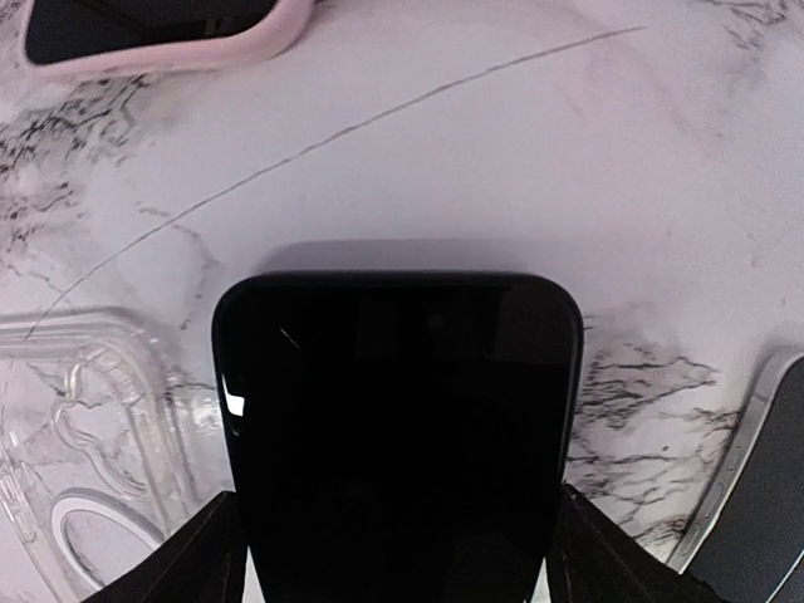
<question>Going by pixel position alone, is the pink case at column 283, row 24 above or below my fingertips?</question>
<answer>Above</answer>
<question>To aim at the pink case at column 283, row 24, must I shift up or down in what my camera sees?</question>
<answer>Up</answer>
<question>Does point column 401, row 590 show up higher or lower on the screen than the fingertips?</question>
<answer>Lower</answer>
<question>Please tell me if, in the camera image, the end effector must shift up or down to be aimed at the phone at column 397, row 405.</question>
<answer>Up</answer>
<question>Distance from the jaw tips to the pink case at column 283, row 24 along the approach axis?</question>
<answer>0.8 inches</answer>
